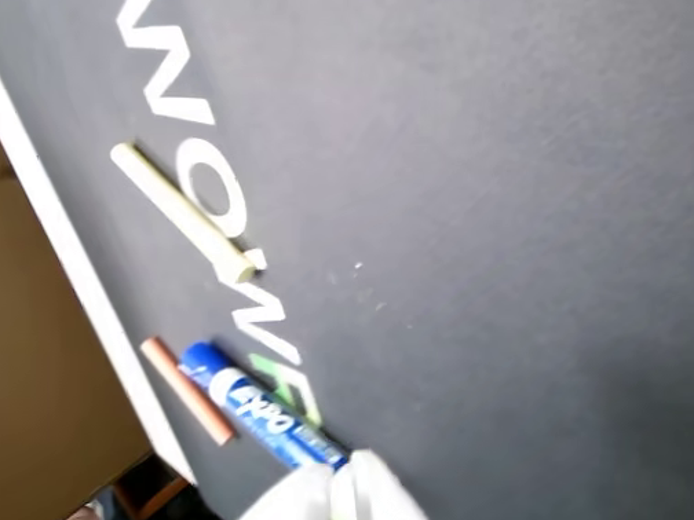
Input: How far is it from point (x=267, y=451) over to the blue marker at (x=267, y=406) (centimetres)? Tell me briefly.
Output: The segment joining point (x=267, y=451) and the blue marker at (x=267, y=406) has a length of 6.6 cm.
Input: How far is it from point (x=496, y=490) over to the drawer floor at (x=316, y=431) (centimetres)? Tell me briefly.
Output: I'd need a view that shows the drawer floor, and this one doesn't.
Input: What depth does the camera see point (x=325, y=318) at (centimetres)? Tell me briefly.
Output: Relative to the camera, point (x=325, y=318) sits at a depth of 16.0 cm.
